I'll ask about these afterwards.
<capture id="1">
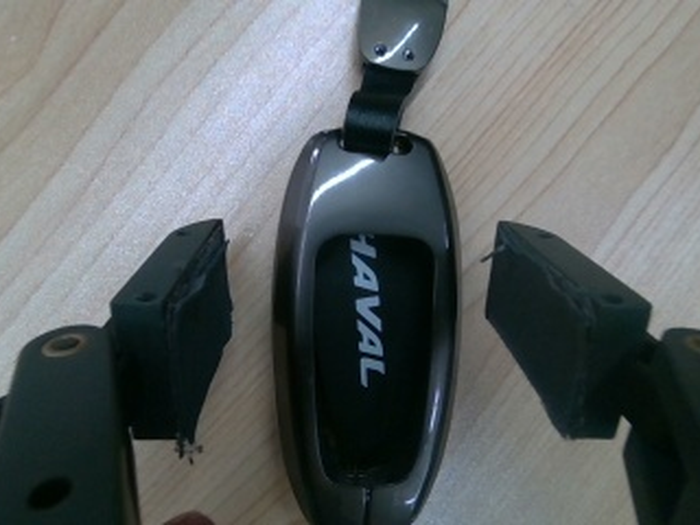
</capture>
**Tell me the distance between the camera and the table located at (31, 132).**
It's about 10.9cm away.

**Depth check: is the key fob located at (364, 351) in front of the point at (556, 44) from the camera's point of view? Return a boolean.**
True

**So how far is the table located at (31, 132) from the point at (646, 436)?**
approx 13.7cm

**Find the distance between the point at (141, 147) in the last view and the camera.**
Around 11.3cm.

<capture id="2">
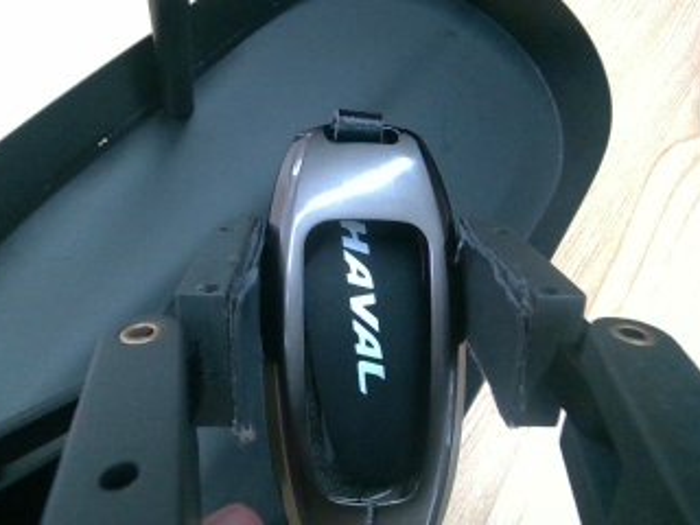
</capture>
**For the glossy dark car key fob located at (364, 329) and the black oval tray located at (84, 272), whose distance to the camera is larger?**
The black oval tray is the more distant one.

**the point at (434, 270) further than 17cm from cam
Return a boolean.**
False

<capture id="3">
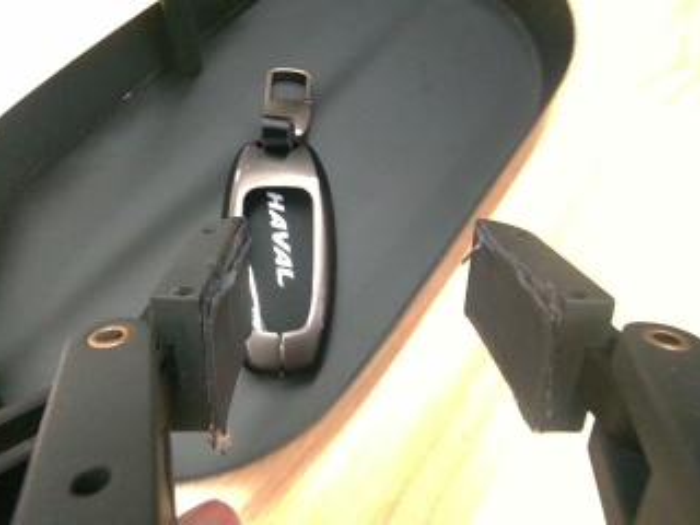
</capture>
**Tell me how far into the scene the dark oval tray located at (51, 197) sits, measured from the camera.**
18.1cm, roughly.

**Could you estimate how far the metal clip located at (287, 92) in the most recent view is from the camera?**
Around 21.5cm.

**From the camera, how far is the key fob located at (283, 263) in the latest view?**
It's 16.9cm away.

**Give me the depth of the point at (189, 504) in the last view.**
The point at (189, 504) in the last view sits about 14.7cm away.

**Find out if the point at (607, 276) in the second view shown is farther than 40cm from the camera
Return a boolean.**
False

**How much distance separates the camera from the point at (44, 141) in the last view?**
The camera is 18.1cm from the point at (44, 141) in the last view.

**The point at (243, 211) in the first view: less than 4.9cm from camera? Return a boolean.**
False

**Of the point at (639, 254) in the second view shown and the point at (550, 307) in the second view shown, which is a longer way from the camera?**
It's the point at (639, 254) in the second view shown.

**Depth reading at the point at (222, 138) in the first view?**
About 11.6cm from the camera.

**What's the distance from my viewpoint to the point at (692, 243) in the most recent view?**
21.0cm, roughly.

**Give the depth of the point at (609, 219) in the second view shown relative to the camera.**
About 21.4cm from the camera.

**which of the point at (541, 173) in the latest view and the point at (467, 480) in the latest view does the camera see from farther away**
Farther: the point at (541, 173) in the latest view

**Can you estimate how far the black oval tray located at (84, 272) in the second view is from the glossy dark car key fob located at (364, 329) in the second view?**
Close to 11.1cm.

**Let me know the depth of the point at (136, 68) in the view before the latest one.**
Estimated at 16.0cm.

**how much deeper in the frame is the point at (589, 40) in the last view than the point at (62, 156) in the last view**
Something like 6.6cm.

